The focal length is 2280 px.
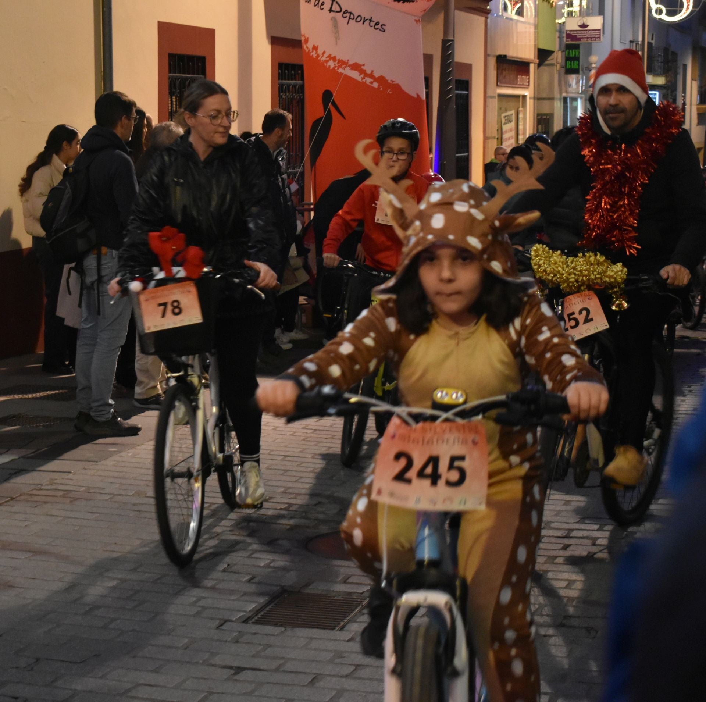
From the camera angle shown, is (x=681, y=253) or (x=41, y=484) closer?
(x=681, y=253)

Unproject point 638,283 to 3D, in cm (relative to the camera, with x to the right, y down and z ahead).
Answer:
(129, -31, 1026)

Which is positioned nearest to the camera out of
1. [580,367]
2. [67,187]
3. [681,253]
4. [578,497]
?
[580,367]

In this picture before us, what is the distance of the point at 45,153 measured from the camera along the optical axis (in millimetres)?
19796

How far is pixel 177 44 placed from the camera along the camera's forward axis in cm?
2496

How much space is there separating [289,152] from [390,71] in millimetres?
8995

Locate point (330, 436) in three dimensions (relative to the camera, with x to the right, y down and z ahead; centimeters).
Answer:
(-16, 58, 1552)

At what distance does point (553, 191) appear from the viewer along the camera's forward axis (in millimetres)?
10863

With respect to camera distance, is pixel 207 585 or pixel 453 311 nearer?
pixel 453 311

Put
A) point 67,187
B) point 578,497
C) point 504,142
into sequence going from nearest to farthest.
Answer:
point 578,497 < point 67,187 < point 504,142

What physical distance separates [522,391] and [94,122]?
1805 centimetres

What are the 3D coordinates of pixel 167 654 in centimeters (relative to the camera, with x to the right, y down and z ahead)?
(-68, 111, 834)

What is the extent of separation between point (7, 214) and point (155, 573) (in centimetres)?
1104

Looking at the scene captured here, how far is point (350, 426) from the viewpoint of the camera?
13557 mm

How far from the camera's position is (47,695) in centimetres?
766

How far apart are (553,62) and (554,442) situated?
5331 centimetres

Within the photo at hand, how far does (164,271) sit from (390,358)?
12.6 feet

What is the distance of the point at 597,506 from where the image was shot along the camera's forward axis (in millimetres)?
12178

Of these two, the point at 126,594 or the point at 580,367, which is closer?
the point at 580,367

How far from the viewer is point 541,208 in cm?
1082

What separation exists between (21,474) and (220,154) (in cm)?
327

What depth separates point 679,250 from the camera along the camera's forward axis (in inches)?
397

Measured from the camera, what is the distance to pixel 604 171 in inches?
412
